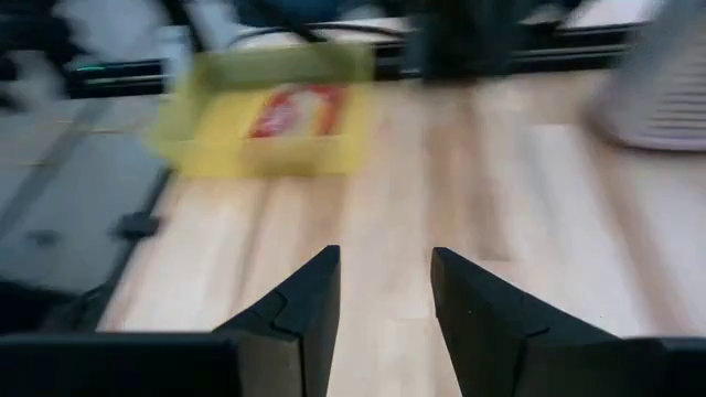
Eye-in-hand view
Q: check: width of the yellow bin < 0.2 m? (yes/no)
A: no
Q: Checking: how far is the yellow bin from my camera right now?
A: ~0.411 m
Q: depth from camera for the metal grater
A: ~0.353 m
